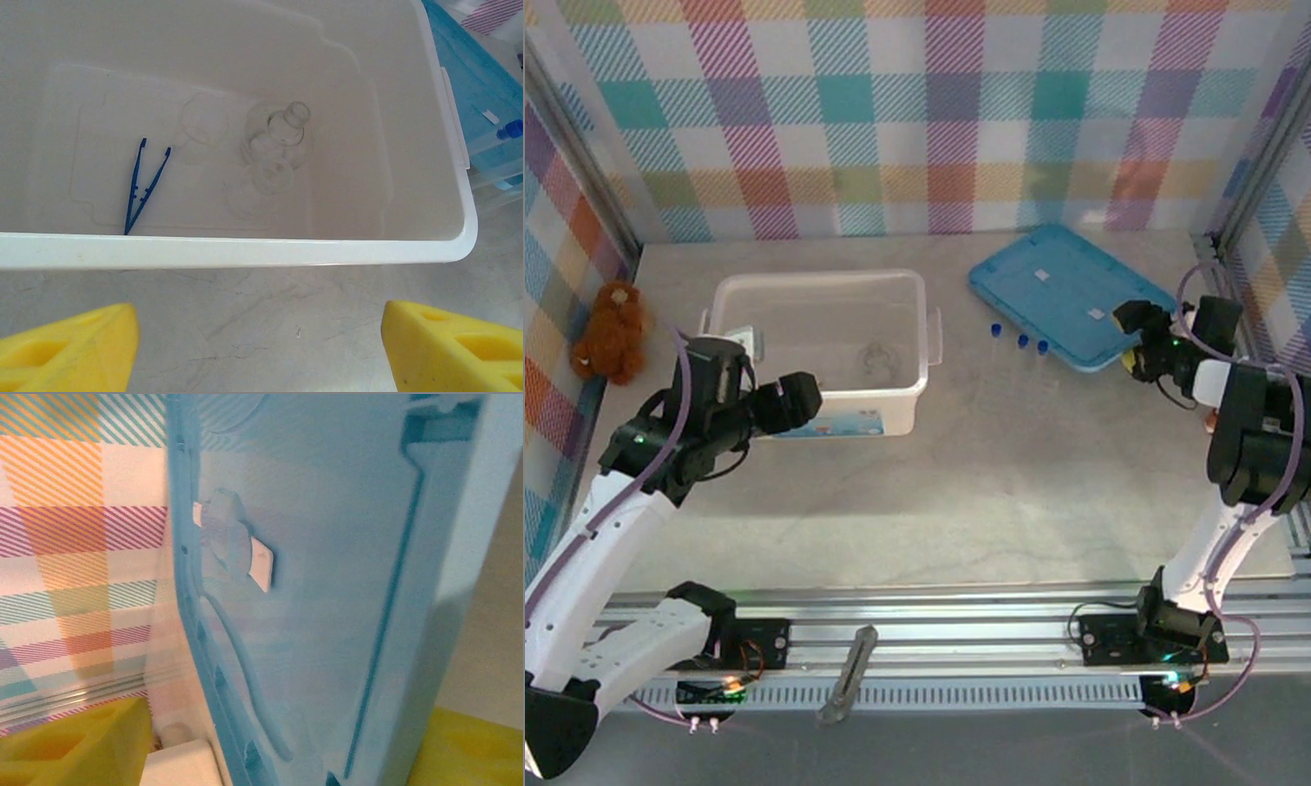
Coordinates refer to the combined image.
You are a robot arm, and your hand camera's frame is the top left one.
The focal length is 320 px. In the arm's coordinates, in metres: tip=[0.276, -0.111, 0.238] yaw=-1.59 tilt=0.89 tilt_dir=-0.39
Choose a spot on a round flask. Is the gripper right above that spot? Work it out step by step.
Round flask: pixel (282, 135)
Where the gripper would land: (157, 316)
Error right in the picture ~ 0.101 m
Error up in the picture ~ 0.176 m
Picture right, in the arm's axes = (cos(yaw), sin(yaw)) = (cos(-1.59), sin(-1.59)) = (-0.019, -1.000)
Picture up, in the arm's axes = (-sin(yaw), cos(yaw)) = (1.000, -0.019)
Move = error right * picture right + error up * picture up = 0.101 * (-0.019, -1.000) + 0.176 * (1.000, -0.019) = (0.174, -0.104) m
Target = tip + move = (0.276, -0.111) + (0.174, -0.104) = (0.450, -0.215) m
Distance to move = sqrt(0.174**2 + (-0.104)**2) = 0.203 m
Lined up (within 0.02 m)? 0.203 >= 0.02, so no
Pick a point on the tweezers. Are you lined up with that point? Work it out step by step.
Tweezers: pixel (134, 185)
Where the gripper would land: (157, 316)
Error right in the picture ~ -0.033 m
Error up in the picture ~ 0.114 m
Picture right, in the arm's axes = (cos(yaw), sin(yaw)) = (cos(-1.59), sin(-1.59)) = (-0.019, -1.000)
Picture up, in the arm's axes = (-sin(yaw), cos(yaw)) = (1.000, -0.019)
Move = error right * picture right + error up * picture up = -0.033 * (-0.019, -1.000) + 0.114 * (1.000, -0.019) = (0.115, 0.031) m
Target = tip + move = (0.276, -0.111) + (0.115, 0.031) = (0.391, -0.080) m
Distance to move = sqrt(0.115**2 + 0.031**2) = 0.119 m
Lined up (within 0.02 m)? 0.119 >= 0.02, so no
